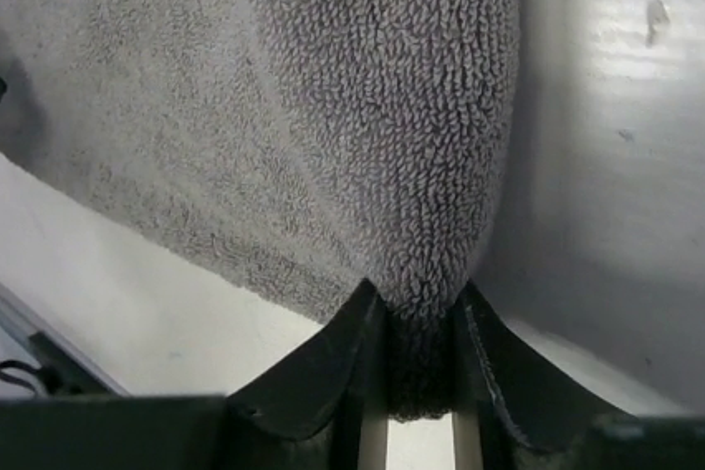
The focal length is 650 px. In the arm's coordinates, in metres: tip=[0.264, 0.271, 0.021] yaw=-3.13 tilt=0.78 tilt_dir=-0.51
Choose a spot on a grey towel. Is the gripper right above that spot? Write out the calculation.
Grey towel: pixel (242, 10)
Spot straight below the gripper: (458, 264)
Error right in the image ≈ -0.053 m
Error up in the image ≈ 0.056 m
Image right, in the arm's axes = (cos(yaw), sin(yaw)) = (cos(-3.13), sin(-3.13)) = (-1.000, -0.012)
Image up, in the arm's axes = (-sin(yaw), cos(yaw)) = (0.012, -1.000)
Move = error right × image right + error up × image up = -0.053 × (-1.000, -0.012) + 0.056 × (0.012, -1.000) = (0.054, -0.055) m
Target = tip + move = (0.264, 0.271) + (0.054, -0.055) = (0.318, 0.216) m
Distance to move = √(0.054² + (-0.055)²) = 0.077 m
Lined up (within 0.02 m)? 0.077 ≥ 0.02, so no
